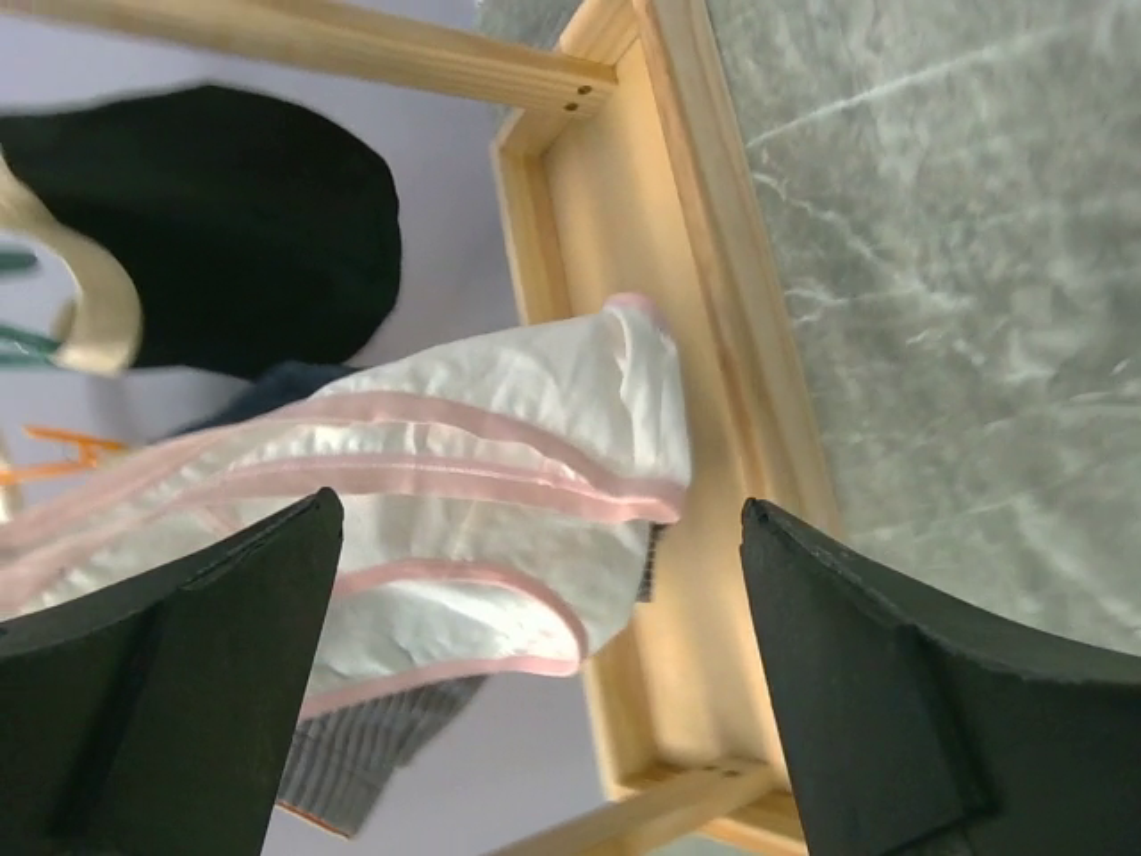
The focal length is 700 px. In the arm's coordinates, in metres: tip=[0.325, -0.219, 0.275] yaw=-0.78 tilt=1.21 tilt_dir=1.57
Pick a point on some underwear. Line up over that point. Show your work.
Underwear: pixel (482, 518)
Where the gripper would land: right of the picture
Error right in the picture: about -0.137 m
Error up in the picture: about -0.040 m
Picture right, in the arm's axes = (cos(yaw), sin(yaw)) = (cos(-0.78), sin(-0.78)) = (0.711, -0.703)
Picture up, in the arm's axes = (-sin(yaw), cos(yaw)) = (0.703, 0.711)
Move = error right * picture right + error up * picture up = -0.137 * (0.711, -0.703) + (-0.040) * (0.703, 0.711) = (-0.126, 0.068) m
New position = tip + move = (0.325, -0.219) + (-0.126, 0.068) = (0.199, -0.151) m
Distance to move = sqrt((-0.126)^2 + 0.068^2) = 0.143 m
Lined up already (within 0.02 m)? 0.143 >= 0.02, so no
